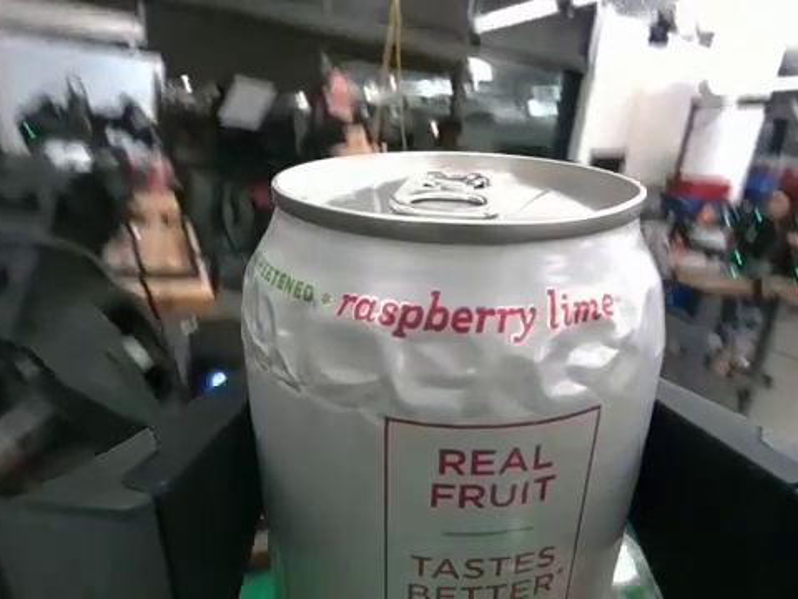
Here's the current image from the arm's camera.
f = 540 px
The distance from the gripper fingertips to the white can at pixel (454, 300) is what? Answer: 52 millimetres
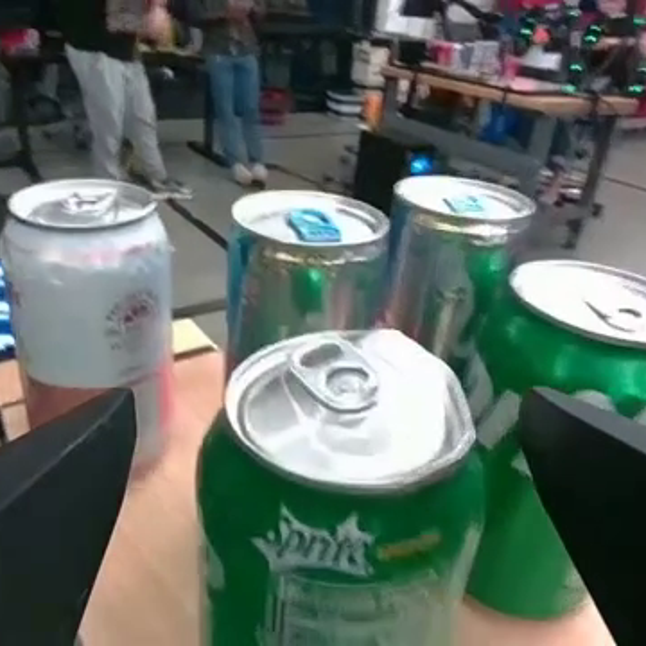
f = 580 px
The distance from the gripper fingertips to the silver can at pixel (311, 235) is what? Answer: 85 millimetres
